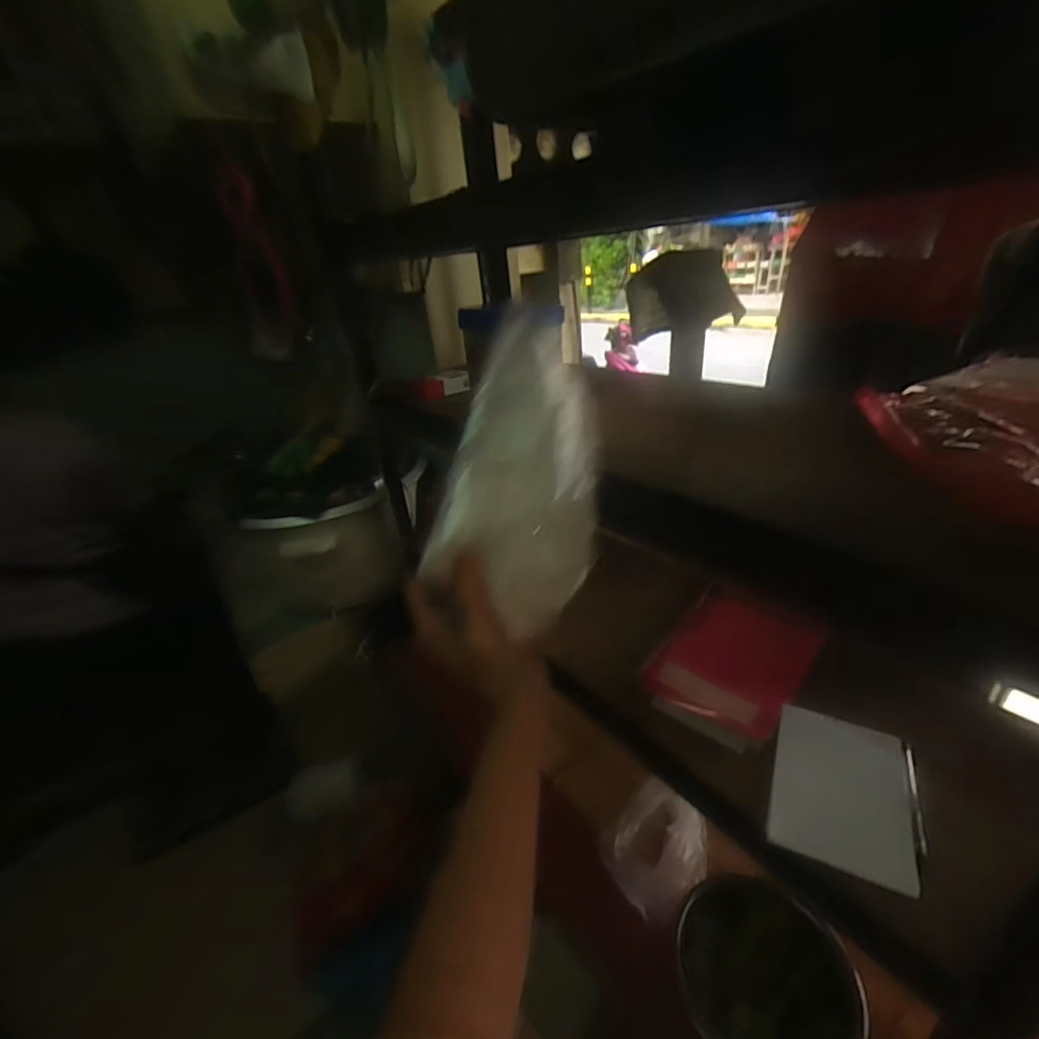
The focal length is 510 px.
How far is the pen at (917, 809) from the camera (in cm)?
44.9
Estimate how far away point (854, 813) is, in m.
0.448
